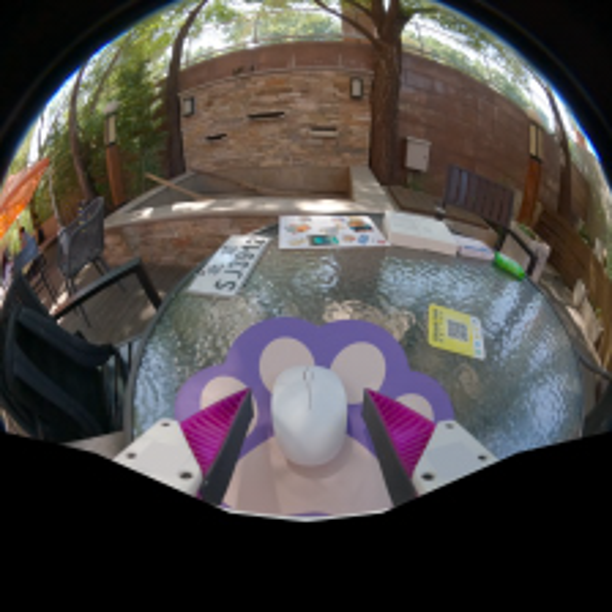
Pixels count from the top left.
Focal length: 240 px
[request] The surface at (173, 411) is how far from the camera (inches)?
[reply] 7.7 inches.
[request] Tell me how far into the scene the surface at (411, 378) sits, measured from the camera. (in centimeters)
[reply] 22.5 centimeters.
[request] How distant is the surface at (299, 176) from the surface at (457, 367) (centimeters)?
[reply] 311.8 centimeters.
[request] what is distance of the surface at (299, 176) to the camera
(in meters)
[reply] 2.798 meters.
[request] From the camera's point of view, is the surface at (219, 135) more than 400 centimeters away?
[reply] Nope.
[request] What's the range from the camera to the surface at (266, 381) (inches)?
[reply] 8.9 inches.
